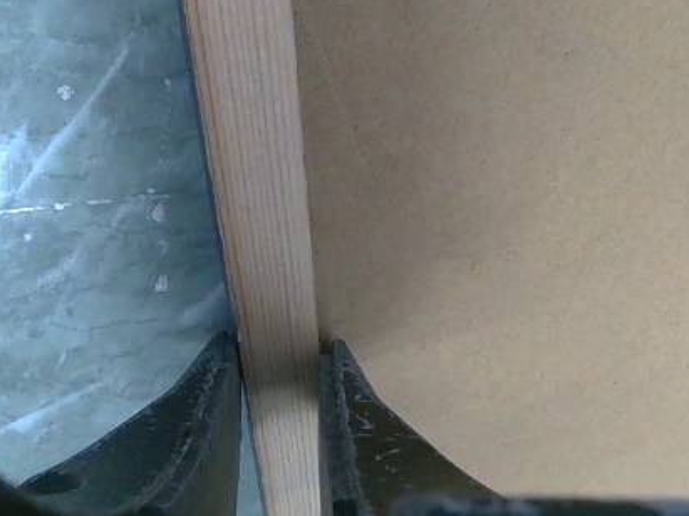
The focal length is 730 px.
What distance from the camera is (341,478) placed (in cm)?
8.0

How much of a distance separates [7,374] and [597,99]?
0.126 meters

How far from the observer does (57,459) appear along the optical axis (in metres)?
0.158

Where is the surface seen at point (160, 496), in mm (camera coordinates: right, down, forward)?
(-18, 24, 70)

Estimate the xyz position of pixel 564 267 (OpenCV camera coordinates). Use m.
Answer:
(0.047, 0.002, 0.156)

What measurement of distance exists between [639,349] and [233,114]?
0.119 m

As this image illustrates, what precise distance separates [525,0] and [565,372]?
0.299 ft

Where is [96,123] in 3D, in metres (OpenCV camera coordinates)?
(-0.042, -0.023, 0.120)

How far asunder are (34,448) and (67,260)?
4.9 centimetres

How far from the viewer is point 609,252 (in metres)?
0.157

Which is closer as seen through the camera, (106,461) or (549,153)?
(106,461)

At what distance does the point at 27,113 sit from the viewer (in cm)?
11.6

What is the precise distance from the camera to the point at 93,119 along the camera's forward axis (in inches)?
4.72

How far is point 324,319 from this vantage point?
147mm

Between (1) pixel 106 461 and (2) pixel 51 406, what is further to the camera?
(2) pixel 51 406

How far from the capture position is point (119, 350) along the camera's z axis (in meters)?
0.147

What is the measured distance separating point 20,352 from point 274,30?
0.082 m

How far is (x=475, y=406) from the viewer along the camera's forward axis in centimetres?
17.3

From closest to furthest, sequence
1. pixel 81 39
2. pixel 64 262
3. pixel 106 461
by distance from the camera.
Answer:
pixel 106 461
pixel 81 39
pixel 64 262

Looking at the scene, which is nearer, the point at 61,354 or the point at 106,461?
the point at 106,461

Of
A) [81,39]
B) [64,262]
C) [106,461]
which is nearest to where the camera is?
[106,461]

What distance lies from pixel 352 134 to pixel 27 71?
2.14 inches

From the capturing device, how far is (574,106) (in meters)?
0.135
